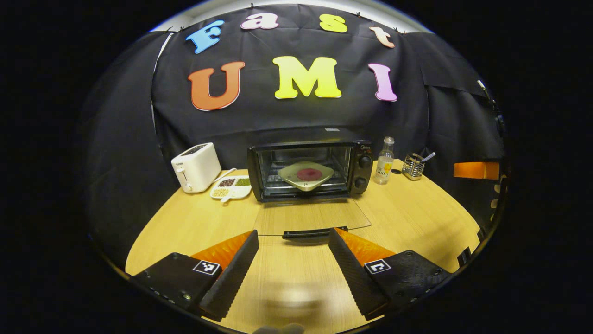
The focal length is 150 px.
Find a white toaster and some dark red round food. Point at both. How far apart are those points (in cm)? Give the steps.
White toaster: at (196, 163), depth: about 41.7 cm
Dark red round food: at (309, 174), depth: about 43.2 cm
Difference in the image plane: about 37.4 cm
Depth difference = 43.2 - 41.7 = 1.5 cm
Distance = sqrt(difference in the image plane^2 + depth difference^2) = sqrt(37.4^2 + 1.5^2) = 37.4 cm
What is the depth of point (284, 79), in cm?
55.5
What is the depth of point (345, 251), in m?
0.096
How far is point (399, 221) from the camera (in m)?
0.295
